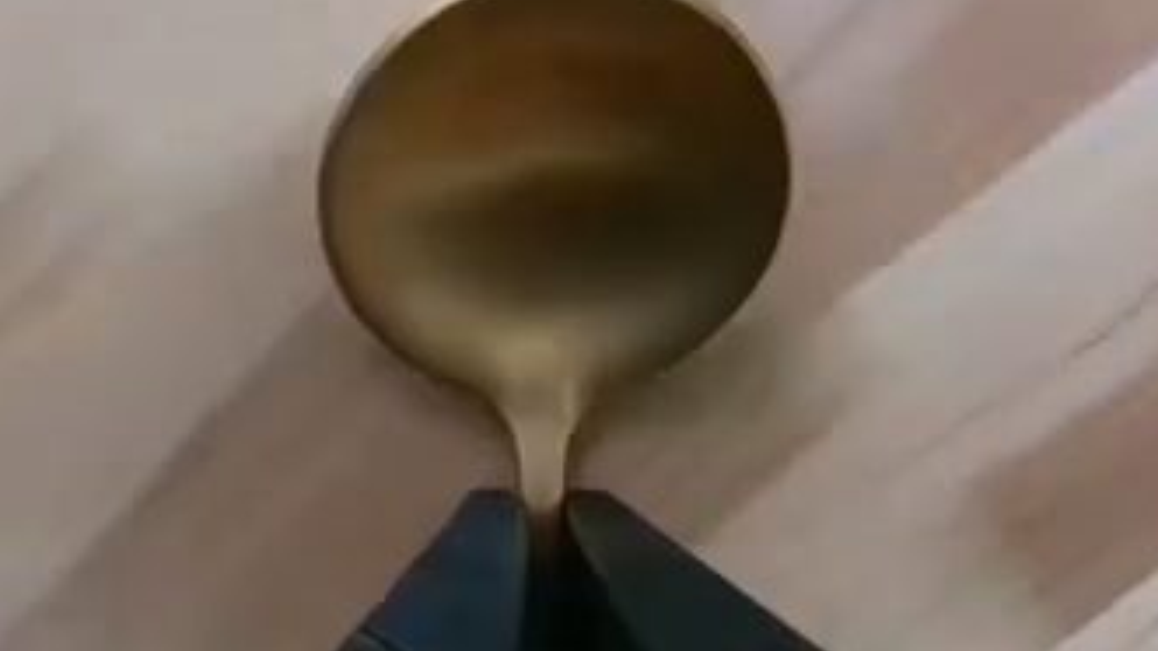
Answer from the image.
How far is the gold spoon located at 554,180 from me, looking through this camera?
The range from the camera to the gold spoon located at 554,180 is 10.1 centimeters.
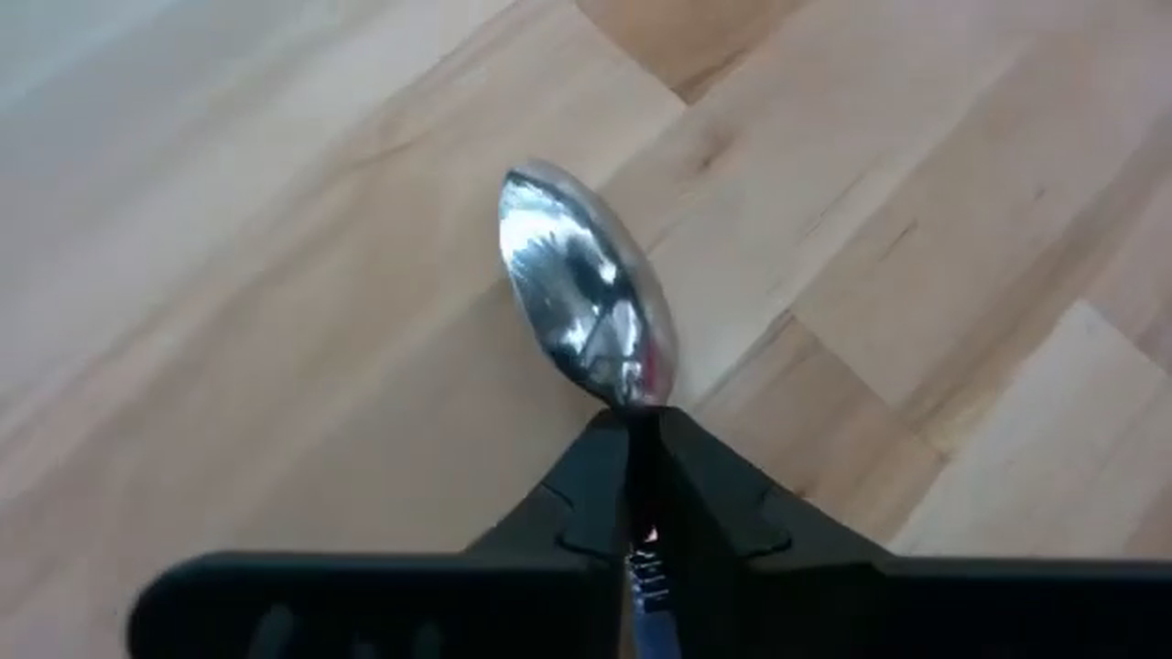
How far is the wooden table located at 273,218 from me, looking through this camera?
The range from the camera to the wooden table located at 273,218 is 10.1 centimeters.
